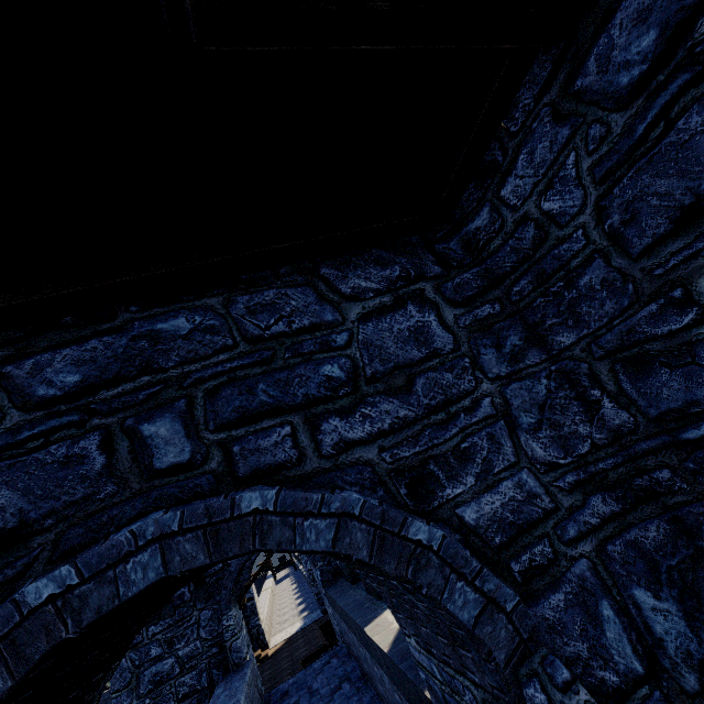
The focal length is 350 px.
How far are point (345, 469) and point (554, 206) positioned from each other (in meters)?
2.27

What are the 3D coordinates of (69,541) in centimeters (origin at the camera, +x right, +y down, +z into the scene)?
(-140, 94, 175)

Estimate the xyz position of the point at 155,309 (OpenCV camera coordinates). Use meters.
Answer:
(-1.35, -0.29, 2.42)

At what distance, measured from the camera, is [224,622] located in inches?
427

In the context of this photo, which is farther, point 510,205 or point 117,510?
point 510,205

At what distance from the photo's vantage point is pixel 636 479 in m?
2.36

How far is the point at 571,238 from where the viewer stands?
7.92 ft

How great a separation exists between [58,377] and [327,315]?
1.71m

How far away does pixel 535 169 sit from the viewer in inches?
98.1

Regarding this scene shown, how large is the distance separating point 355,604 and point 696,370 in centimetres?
827

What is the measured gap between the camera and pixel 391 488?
214 centimetres

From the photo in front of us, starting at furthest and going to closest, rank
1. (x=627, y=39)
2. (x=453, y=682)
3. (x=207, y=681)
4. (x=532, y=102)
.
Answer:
(x=207, y=681)
(x=453, y=682)
(x=532, y=102)
(x=627, y=39)

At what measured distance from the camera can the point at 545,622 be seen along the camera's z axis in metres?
1.96

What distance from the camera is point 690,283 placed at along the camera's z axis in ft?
6.29

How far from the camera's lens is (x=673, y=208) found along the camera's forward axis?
1882 millimetres

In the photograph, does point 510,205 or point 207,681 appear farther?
point 207,681

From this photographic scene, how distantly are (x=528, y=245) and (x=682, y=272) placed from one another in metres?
0.99

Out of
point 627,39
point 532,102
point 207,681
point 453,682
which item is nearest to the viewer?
point 627,39

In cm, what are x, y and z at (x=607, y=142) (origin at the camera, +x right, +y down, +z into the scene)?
(149, -122, 205)

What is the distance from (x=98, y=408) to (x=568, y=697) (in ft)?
9.42

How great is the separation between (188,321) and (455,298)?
82.2 inches

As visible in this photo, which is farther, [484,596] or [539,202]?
[539,202]

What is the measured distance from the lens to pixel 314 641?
14594 millimetres
